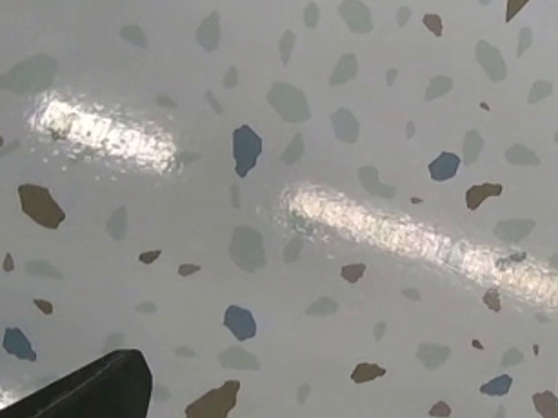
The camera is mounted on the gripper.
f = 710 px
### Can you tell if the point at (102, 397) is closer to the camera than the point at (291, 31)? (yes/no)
Yes

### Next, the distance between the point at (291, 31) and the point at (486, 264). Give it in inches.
5.3

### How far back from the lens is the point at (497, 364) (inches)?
12.3

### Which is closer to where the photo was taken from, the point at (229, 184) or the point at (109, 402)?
point at (109, 402)

